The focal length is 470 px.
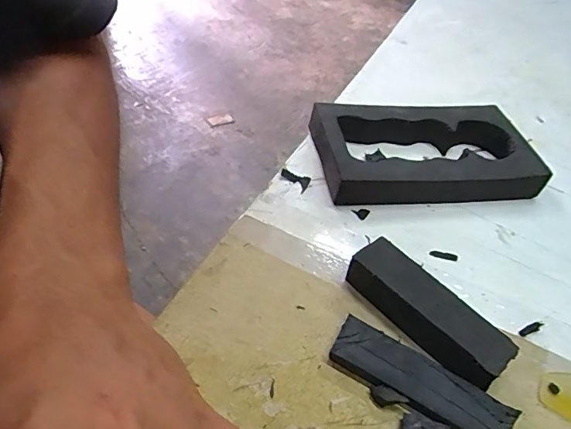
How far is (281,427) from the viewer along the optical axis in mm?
195

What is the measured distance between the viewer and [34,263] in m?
0.188

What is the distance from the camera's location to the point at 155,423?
145 mm

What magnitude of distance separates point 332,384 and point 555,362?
11.4cm

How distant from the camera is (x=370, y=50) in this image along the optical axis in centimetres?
194.6

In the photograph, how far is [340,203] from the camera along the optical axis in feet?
0.956

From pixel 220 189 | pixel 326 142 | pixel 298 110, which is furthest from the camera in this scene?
pixel 298 110

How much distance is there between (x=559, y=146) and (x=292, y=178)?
0.212m

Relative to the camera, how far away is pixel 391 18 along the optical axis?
2.167 meters

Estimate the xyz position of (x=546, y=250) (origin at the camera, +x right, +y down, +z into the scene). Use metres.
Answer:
(0.159, 0.022, 0.285)

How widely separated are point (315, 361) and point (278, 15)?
2177mm

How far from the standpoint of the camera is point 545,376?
22.4cm

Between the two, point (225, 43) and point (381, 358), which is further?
point (225, 43)

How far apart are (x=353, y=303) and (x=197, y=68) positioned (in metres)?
1.637

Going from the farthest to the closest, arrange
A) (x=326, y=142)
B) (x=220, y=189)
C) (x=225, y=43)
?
(x=225, y=43) > (x=220, y=189) > (x=326, y=142)

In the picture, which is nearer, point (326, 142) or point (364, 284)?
point (364, 284)

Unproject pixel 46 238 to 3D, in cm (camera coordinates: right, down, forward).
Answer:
(-10.1, 1.0, 19.9)

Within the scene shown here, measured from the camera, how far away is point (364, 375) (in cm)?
21.0

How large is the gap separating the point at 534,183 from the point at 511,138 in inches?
1.60

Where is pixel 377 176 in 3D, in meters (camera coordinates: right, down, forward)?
(0.056, -0.023, 0.286)

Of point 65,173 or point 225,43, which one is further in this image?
point 225,43

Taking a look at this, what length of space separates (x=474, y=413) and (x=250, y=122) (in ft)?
4.561

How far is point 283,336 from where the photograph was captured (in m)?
0.224
